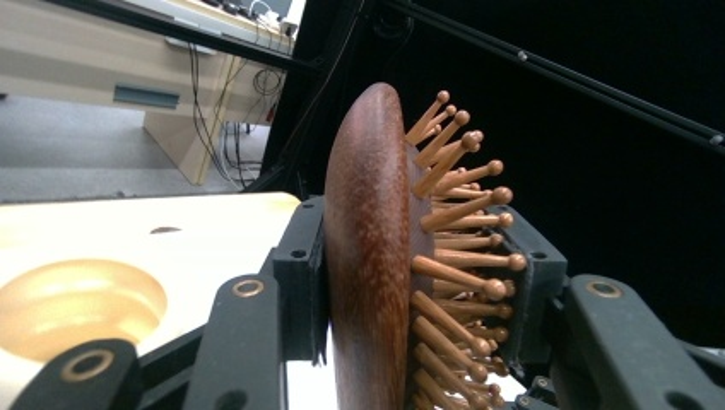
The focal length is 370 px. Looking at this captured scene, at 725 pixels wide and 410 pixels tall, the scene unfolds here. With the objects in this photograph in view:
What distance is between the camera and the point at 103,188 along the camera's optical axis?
4.468 feet

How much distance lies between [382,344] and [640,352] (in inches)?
1.65

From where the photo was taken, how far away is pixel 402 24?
1.342m

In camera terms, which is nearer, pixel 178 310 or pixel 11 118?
pixel 178 310

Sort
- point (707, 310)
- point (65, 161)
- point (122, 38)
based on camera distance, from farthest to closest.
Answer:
point (65, 161) > point (122, 38) > point (707, 310)

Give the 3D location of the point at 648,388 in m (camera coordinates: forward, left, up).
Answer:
(0.051, -0.040, -0.025)

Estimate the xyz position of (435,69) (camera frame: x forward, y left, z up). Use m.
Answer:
(1.281, -0.249, 0.472)

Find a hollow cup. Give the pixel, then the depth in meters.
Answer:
(77,303), 0.226 meters

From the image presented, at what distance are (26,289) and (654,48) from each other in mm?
1178

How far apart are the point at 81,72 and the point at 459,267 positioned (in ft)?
4.765

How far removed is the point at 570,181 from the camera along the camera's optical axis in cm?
102.7

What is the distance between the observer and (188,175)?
1657 mm

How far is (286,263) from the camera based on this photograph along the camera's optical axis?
80 mm

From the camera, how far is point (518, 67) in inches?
42.36

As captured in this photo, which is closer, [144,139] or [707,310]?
[707,310]

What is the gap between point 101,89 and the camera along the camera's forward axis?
121.3cm

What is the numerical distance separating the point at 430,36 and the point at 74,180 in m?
1.370

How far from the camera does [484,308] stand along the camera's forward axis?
3.44 inches
